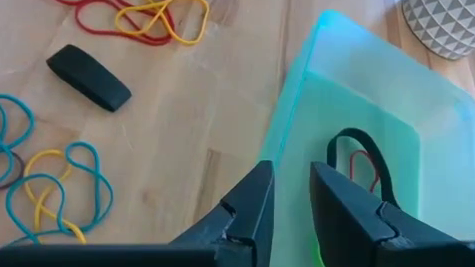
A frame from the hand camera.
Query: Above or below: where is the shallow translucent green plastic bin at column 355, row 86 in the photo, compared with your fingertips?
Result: In the photo, the shallow translucent green plastic bin at column 355, row 86 is above the fingertips.
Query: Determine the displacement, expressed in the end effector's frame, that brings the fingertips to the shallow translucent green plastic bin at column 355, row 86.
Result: Move the gripper 3.2 in to the right, 1.2 in down and 9.5 in forward.
